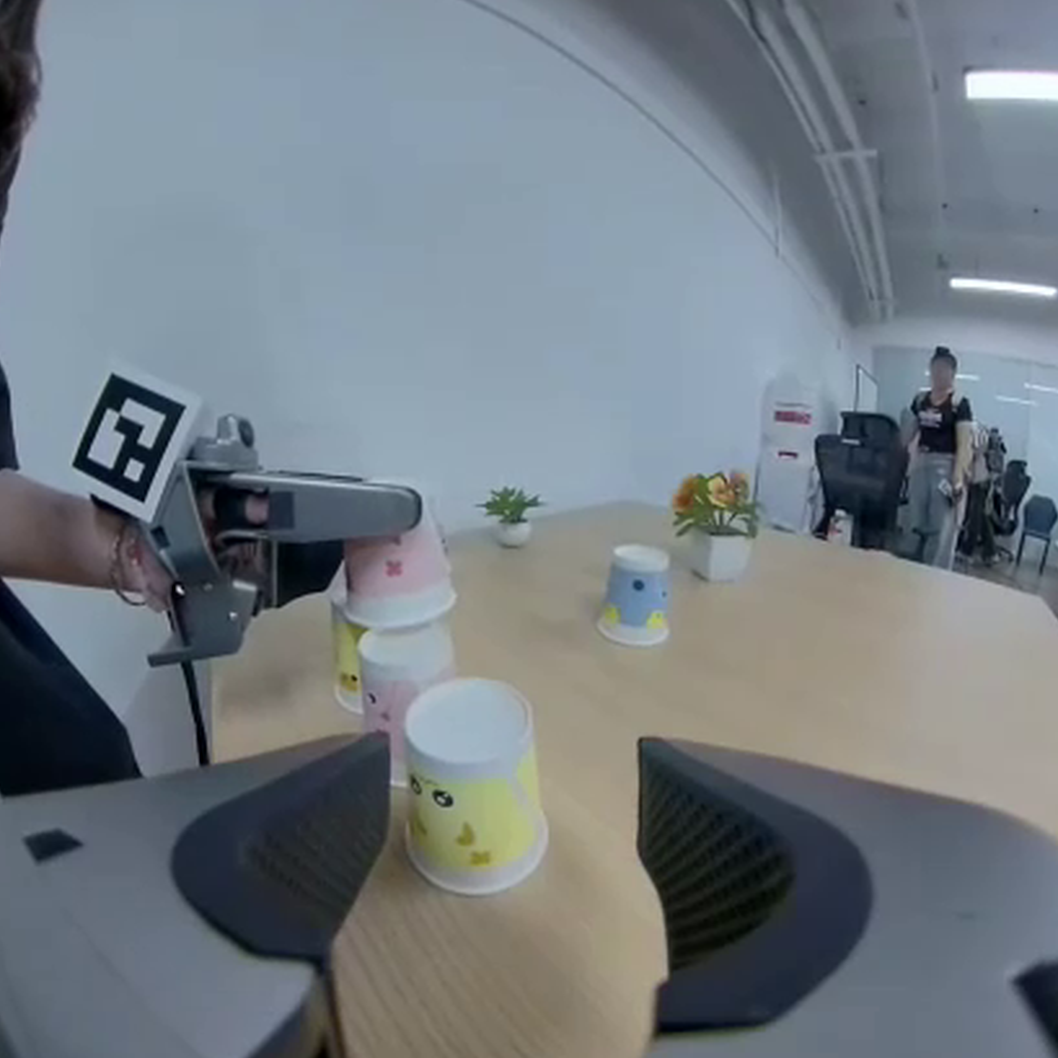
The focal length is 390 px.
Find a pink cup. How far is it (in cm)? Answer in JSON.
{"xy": [399, 585], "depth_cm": 20.8}
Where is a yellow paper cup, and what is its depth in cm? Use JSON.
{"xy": [474, 826], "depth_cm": 13.7}
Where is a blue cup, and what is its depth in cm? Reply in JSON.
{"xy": [637, 596], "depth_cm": 35.4}
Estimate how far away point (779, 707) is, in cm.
25.9
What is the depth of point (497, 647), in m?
0.368
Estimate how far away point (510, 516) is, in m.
0.653
